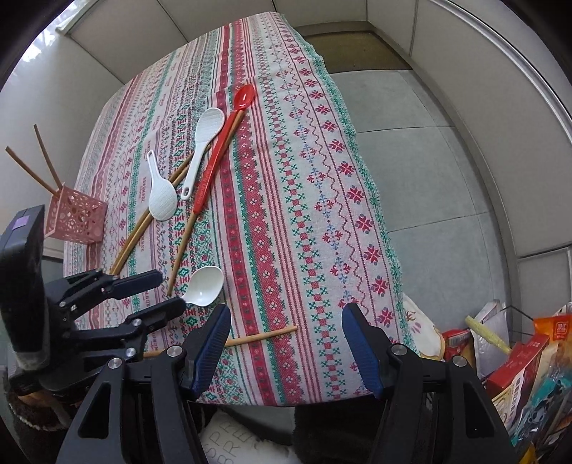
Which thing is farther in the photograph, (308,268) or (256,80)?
(256,80)

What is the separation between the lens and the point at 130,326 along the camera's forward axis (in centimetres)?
12.0

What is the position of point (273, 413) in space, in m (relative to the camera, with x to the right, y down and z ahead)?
(-0.038, 0.442, 0.474)

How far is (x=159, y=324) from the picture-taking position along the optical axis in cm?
14.5

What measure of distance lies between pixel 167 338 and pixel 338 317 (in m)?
0.198

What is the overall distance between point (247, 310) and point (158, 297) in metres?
0.121

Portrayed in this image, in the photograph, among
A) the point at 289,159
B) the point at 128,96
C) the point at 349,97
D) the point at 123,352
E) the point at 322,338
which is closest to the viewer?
the point at 123,352

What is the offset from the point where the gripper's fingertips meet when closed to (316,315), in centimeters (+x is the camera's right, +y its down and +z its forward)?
(2.5, 2.2, 6.1)

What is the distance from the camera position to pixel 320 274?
195 mm

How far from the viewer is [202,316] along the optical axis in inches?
8.43

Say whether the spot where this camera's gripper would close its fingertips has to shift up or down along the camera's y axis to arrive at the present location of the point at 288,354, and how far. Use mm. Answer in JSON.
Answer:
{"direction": "down", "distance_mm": 61}

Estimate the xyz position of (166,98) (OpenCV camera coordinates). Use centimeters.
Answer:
(-23.5, -29.5, 30.2)

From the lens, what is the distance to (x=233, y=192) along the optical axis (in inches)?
8.93

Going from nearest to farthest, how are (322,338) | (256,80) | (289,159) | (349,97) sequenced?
1. (322,338)
2. (289,159)
3. (256,80)
4. (349,97)

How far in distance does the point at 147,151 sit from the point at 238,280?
26.6cm

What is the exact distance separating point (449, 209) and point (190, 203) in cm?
58.7

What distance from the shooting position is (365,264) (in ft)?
0.608

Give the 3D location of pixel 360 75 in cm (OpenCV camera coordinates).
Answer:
(26.5, -63.7, 57.9)

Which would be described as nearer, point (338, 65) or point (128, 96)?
point (128, 96)

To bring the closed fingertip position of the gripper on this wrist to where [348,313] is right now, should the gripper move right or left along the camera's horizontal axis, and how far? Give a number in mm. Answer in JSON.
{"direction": "right", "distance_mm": 31}

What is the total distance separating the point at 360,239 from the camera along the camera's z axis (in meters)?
0.189

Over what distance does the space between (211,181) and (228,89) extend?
16.0 cm

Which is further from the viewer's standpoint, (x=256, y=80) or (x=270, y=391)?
(x=256, y=80)

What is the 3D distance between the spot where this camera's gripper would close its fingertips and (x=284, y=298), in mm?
71

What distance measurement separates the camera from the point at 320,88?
225 millimetres

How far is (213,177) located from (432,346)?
335 millimetres

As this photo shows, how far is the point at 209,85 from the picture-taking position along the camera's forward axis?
276 millimetres
